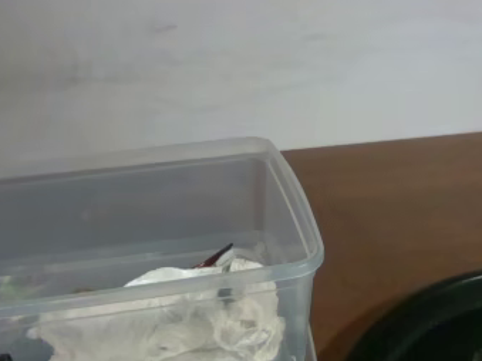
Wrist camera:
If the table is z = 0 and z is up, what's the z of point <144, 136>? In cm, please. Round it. 3
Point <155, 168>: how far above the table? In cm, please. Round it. 9
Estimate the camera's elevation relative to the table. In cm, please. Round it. 25
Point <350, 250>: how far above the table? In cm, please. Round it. 0
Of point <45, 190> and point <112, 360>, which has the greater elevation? point <45, 190>
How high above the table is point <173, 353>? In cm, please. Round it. 3
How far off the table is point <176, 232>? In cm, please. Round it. 2
